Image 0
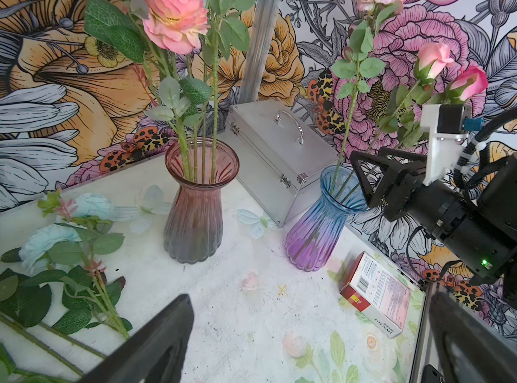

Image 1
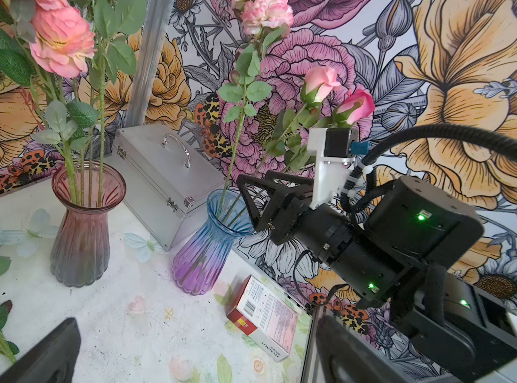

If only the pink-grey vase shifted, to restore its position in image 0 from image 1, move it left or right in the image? right
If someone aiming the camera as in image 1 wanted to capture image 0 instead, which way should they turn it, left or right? left
